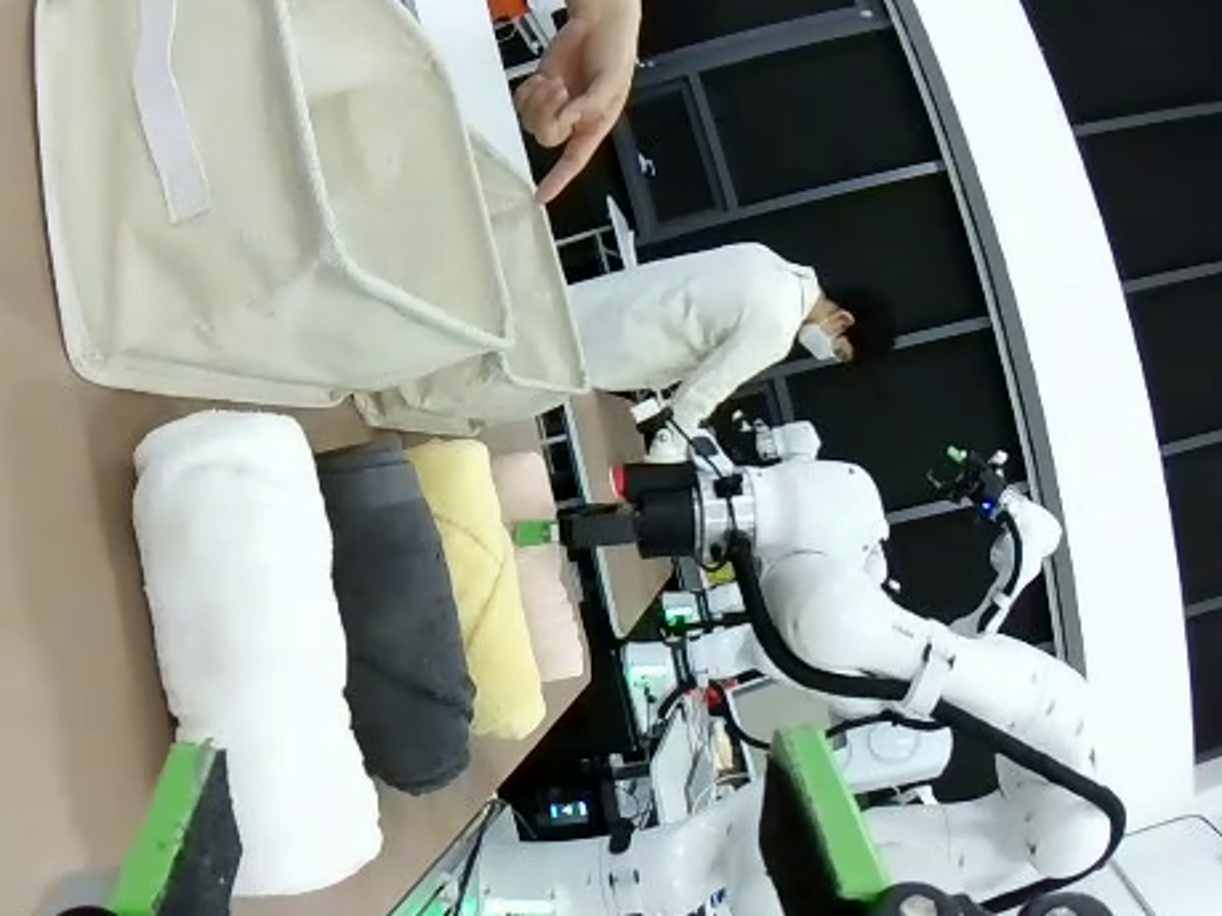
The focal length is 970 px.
Tell me: the yellow towel at (453, 469) or the grey towel at (408, 683), which is nearer the camera? Answer in a sentence.

Of the yellow towel at (453, 469) and the grey towel at (408, 683), the one in front from the camera's view is the grey towel.

